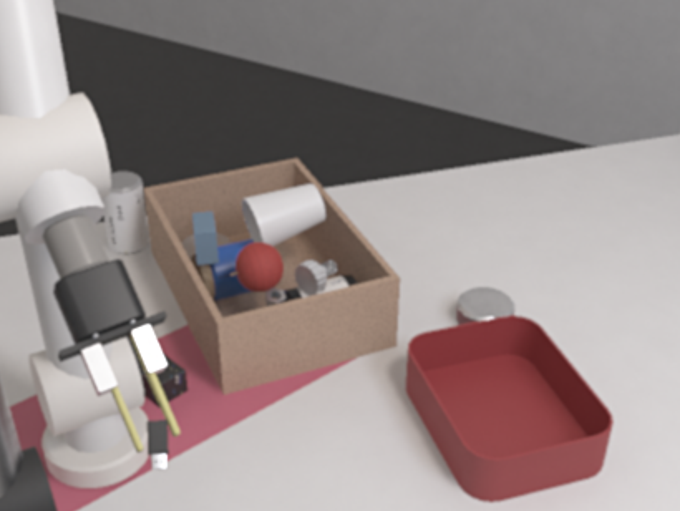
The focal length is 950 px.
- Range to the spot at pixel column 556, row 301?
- 1.45 m
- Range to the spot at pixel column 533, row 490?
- 1.13 m
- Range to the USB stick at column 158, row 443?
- 0.82 m
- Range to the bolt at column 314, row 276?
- 1.31 m
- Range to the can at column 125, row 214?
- 1.51 m
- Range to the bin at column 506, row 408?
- 1.25 m
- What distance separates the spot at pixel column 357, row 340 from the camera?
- 1.32 m
